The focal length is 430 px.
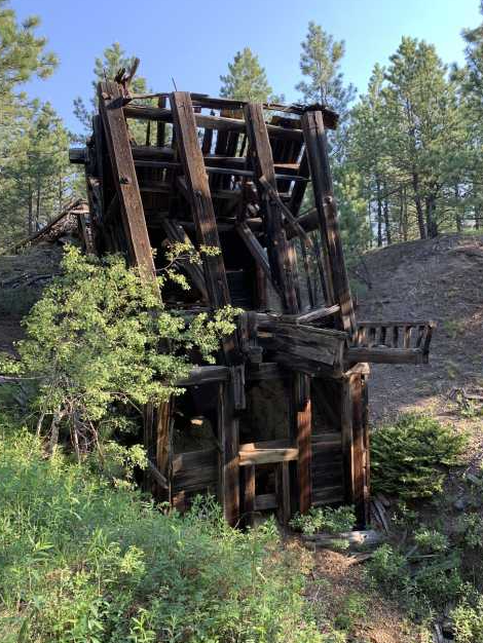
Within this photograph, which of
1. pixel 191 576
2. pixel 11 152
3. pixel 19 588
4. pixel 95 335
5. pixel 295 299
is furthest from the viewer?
pixel 11 152

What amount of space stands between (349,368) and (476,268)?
548 inches

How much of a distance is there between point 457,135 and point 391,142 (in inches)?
105

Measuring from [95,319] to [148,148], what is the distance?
177 inches

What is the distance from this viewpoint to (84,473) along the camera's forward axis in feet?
19.1

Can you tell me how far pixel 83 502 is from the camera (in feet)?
14.5

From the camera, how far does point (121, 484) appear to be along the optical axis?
5586 mm

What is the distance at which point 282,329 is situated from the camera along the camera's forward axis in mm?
6688

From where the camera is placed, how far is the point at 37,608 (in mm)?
2689

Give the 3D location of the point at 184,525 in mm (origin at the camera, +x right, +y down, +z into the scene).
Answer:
(-597, 2136, 4532)

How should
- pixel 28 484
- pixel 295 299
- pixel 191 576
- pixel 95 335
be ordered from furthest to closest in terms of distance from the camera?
1. pixel 295 299
2. pixel 95 335
3. pixel 28 484
4. pixel 191 576

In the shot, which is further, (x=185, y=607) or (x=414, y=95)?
(x=414, y=95)

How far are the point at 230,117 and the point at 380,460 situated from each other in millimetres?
7559

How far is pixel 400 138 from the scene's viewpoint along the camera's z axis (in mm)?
18656

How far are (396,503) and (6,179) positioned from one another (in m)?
21.9

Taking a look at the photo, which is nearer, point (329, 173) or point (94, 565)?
point (94, 565)

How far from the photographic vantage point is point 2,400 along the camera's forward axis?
7317 mm

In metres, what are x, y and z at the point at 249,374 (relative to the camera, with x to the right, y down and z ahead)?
(0.13, 0.86, 7.00)

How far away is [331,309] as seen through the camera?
694 centimetres

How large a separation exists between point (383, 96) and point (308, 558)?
20.3 meters

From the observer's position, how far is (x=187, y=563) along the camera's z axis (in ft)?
11.3

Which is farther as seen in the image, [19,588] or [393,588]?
[393,588]

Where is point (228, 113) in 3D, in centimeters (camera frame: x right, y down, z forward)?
(-26, -422, 871)
